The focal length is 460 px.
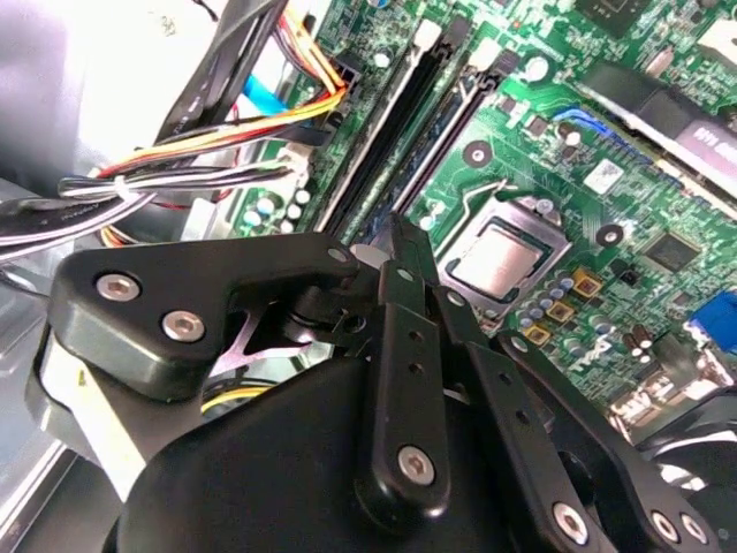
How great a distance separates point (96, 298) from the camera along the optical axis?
0.228ft

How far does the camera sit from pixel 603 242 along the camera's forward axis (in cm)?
21.1

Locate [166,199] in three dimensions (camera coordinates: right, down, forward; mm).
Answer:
(-103, -37, 232)

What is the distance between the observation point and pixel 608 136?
0.184m

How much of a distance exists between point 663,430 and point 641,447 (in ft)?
0.043

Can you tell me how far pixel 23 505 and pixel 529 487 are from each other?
0.197 m

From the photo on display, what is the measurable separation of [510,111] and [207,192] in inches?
5.74

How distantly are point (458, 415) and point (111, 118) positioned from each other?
0.213m

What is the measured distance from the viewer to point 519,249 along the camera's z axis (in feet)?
0.689

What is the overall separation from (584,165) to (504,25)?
67 mm

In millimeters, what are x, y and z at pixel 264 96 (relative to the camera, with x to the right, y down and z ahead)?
(-34, -58, 150)

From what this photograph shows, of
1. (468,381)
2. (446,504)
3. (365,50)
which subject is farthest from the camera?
(365,50)

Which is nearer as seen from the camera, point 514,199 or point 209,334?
point 209,334

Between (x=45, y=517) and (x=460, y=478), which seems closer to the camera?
(x=460, y=478)

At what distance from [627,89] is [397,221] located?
0.078m

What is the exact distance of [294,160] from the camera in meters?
0.176

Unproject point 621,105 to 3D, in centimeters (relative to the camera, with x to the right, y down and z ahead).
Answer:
(6.9, -4.5, 12.2)

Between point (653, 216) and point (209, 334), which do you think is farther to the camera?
point (653, 216)

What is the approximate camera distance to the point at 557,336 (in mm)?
245

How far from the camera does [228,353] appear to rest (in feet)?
0.314

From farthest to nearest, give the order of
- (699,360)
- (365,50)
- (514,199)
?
(699,360) > (514,199) > (365,50)

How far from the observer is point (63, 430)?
0.082 meters

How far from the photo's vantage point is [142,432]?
0.066 metres
